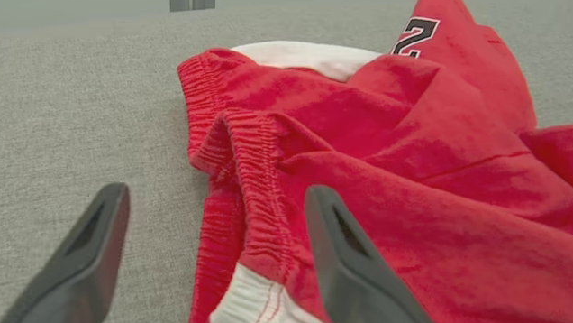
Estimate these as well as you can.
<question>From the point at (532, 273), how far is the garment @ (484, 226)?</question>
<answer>0.9 in</answer>
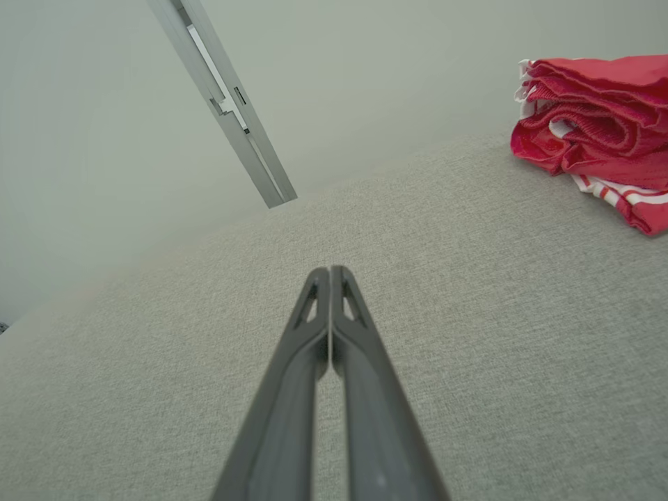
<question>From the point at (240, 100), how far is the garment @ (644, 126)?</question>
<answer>25.4 in</answer>
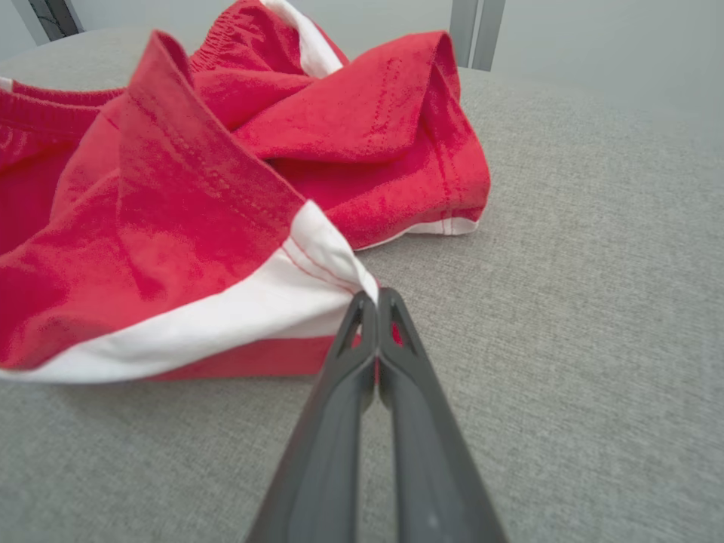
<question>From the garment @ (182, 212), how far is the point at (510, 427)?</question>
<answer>5.1 in</answer>
